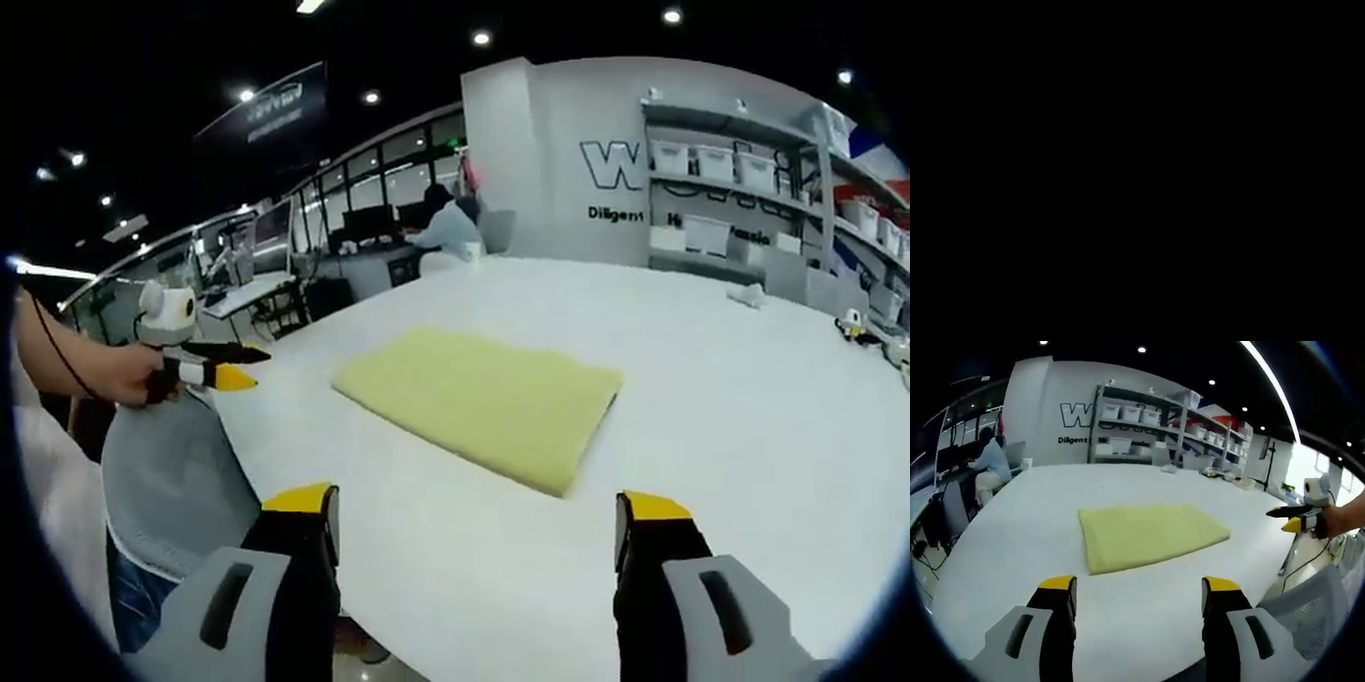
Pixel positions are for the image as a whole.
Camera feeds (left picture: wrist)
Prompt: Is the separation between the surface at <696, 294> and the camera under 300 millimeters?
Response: No.

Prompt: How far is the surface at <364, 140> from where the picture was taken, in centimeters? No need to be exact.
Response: 365 centimeters.

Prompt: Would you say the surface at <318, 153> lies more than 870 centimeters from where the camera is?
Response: No.

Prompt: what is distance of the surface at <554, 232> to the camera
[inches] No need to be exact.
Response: 103 inches.

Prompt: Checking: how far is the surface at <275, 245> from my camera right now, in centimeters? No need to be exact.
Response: 74 centimeters.

